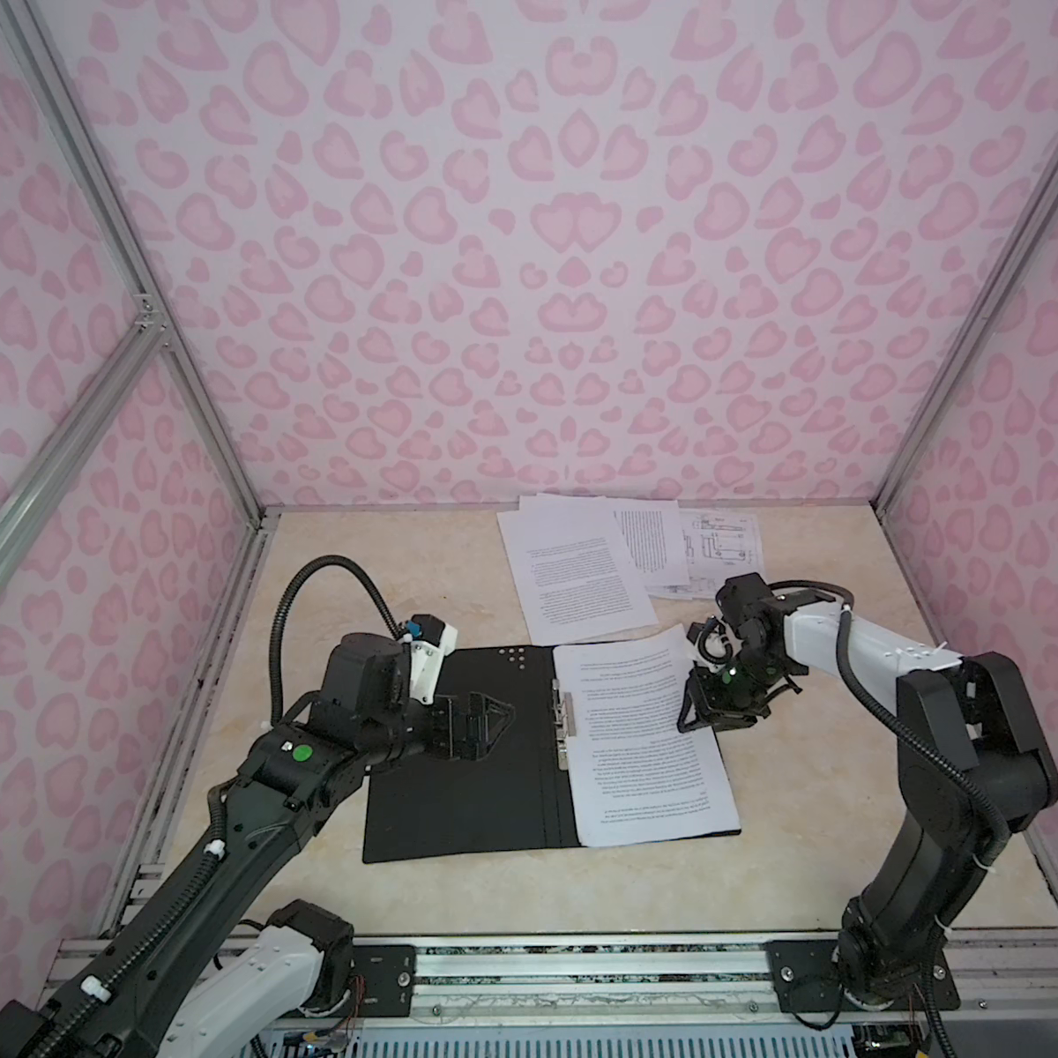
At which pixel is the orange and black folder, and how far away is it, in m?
(514, 797), 0.884 m
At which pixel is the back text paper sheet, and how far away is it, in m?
(652, 529), 1.189 m
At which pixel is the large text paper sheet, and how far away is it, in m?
(577, 577), 1.121 m
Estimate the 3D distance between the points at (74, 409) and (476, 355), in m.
0.54
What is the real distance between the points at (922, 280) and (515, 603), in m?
0.77
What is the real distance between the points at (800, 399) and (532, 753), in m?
0.72
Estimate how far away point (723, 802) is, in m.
0.86
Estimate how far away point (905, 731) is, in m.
0.52
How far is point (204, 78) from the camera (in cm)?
76.5
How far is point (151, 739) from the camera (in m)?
0.96
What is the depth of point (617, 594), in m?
1.10
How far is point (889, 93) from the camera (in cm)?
77.8
